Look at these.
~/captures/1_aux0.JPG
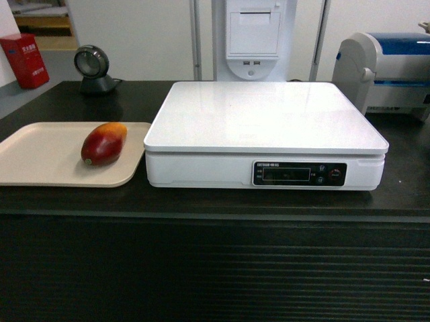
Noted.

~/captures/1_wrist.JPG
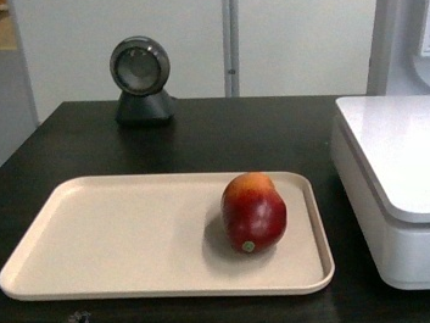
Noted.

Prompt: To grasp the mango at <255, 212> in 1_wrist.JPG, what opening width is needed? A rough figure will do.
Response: 6 centimeters

